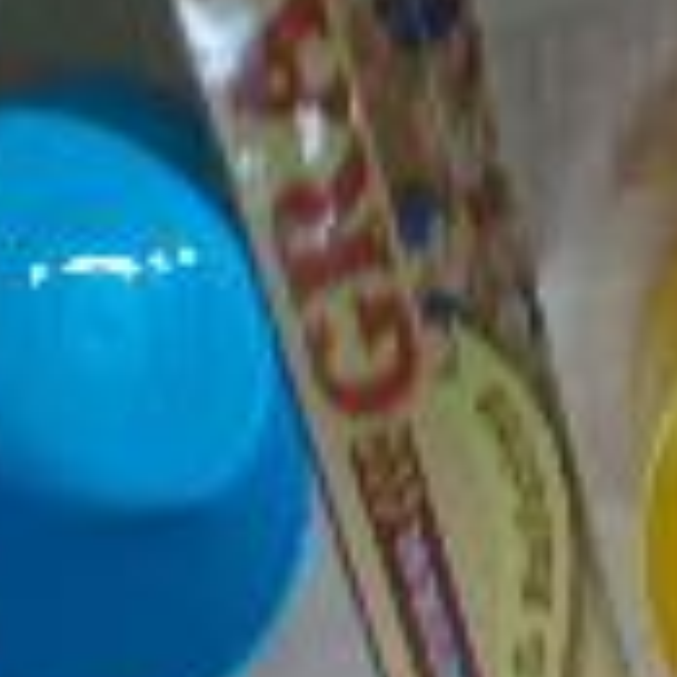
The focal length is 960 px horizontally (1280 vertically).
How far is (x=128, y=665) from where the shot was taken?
0.781 feet

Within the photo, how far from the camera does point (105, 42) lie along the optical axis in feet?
0.77

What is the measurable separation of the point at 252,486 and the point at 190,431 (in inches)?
0.79

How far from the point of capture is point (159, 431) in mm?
253

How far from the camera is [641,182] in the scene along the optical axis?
25.0 cm

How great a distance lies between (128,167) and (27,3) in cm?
3.8

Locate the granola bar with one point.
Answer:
(400, 299)

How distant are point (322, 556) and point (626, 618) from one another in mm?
89

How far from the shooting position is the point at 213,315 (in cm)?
24.3

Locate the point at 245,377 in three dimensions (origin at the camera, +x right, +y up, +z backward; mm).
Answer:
(-24, -7, -247)

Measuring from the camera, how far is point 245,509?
247 mm

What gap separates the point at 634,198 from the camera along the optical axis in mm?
252

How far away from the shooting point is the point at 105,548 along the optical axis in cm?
25.2

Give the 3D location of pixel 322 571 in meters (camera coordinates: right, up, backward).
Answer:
(-0.004, -0.048, -0.269)

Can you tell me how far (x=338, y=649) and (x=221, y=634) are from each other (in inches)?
2.01
